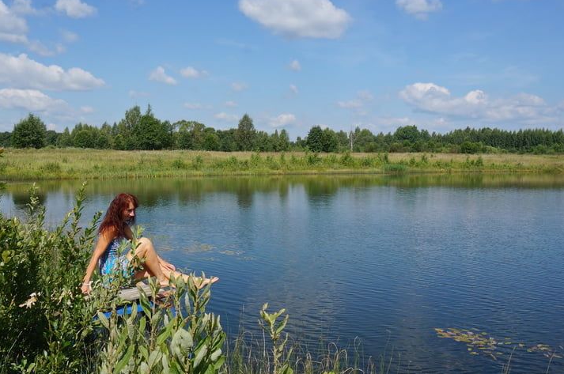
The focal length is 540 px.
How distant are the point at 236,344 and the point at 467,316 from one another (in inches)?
226

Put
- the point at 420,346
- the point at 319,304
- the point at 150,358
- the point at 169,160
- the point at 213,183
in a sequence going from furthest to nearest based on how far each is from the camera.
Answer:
the point at 169,160
the point at 213,183
the point at 319,304
the point at 420,346
the point at 150,358

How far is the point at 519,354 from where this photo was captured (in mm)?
9394

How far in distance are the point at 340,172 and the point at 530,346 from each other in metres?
55.4

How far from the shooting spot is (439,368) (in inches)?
343

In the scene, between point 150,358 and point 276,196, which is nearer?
point 150,358

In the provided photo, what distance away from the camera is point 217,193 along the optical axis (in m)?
38.2

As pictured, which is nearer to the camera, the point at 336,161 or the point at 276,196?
the point at 276,196

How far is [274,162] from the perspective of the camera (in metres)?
64.2

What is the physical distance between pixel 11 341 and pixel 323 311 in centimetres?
829

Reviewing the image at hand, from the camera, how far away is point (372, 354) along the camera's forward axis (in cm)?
905

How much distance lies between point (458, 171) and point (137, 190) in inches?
1724

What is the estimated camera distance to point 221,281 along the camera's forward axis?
44.8 ft

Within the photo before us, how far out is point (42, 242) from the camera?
447 cm

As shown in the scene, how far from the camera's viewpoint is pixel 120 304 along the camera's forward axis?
3.50 meters

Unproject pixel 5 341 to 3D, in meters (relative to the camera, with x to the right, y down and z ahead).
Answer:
(-1.90, 1.06, 3.62)

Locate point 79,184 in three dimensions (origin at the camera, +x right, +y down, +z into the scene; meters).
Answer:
(-16.50, -0.19, 43.24)

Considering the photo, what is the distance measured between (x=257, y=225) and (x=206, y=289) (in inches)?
834

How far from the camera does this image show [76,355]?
3711mm

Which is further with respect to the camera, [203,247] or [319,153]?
[319,153]

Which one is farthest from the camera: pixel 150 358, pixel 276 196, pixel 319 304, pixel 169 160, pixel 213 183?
pixel 169 160

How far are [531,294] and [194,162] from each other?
49.8 metres

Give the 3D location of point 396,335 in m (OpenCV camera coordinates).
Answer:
(2.06, 2.69, 10.04)
